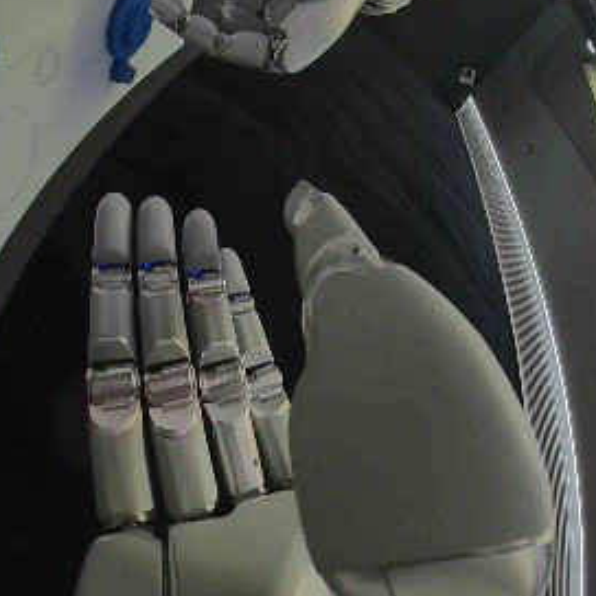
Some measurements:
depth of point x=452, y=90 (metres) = 2.68
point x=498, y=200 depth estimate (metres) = 2.04
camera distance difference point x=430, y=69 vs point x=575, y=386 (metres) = 1.47
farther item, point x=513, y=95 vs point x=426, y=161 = point x=513, y=95
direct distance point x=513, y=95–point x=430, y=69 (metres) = 0.89
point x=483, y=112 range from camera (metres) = 2.49
